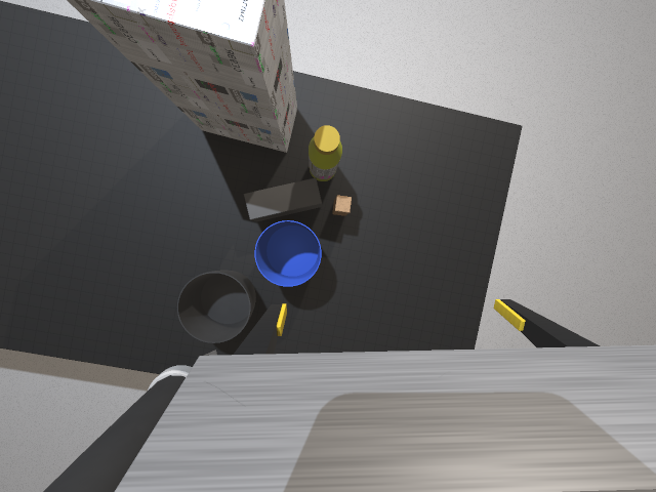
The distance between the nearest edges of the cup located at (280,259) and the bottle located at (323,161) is 7.8 cm.
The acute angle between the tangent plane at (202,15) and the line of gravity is 90 degrees.
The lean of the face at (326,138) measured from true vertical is 90 degrees.
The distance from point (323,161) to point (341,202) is 7.0 cm.
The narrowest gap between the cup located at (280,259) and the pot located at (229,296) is 3.4 cm.
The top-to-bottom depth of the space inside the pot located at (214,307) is 6.1 cm.
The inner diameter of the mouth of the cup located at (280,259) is 8.7 cm.
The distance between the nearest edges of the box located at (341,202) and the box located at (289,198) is 2.0 cm.
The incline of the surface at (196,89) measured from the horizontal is 90 degrees.
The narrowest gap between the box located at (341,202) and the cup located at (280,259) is 4.4 cm.
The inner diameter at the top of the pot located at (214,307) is 9.8 cm.
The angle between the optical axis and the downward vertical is 4 degrees.
